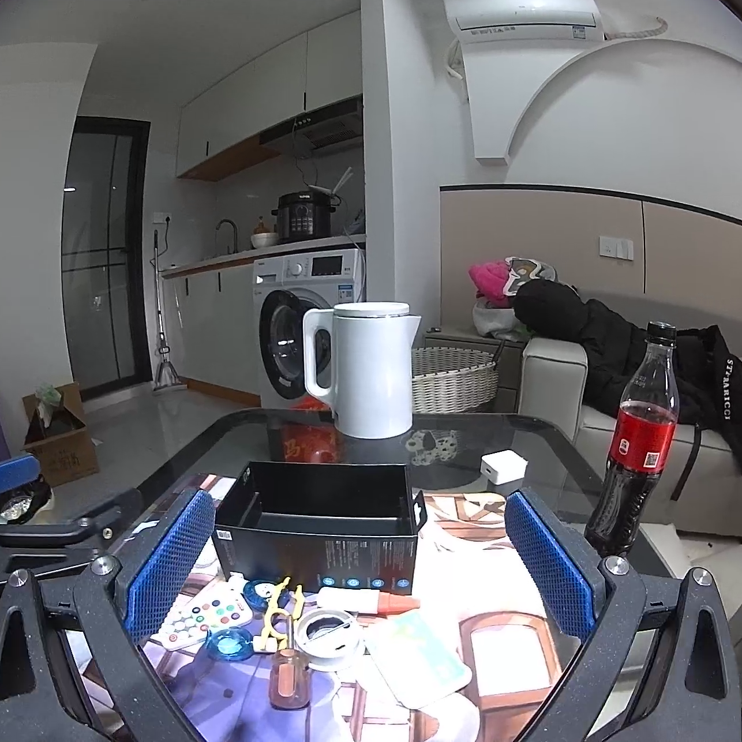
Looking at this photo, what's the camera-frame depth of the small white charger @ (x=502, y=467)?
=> About 0.453 metres.
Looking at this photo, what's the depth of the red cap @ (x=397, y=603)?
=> About 0.252 metres.
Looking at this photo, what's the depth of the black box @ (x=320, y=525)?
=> About 0.375 metres.
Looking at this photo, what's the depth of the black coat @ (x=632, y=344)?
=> About 0.959 metres.
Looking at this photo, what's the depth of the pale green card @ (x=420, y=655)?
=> About 0.202 metres.
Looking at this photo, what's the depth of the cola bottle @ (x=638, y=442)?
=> About 0.236 metres.
